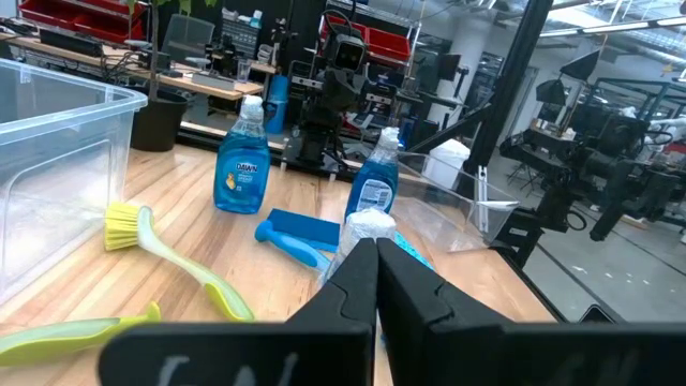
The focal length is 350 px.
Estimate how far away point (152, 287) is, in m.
0.326
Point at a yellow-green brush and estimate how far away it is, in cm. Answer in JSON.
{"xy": [130, 231], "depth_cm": 36.0}
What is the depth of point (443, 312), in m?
0.062
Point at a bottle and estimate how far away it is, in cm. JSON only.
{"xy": [241, 172], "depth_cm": 48.6}
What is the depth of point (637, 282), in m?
2.992
